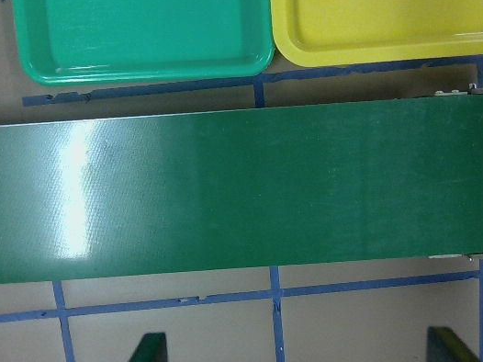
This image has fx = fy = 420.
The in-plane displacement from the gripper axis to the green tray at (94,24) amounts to 19 cm left and 20 cm up.
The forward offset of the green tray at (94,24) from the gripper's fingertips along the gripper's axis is 29 cm.
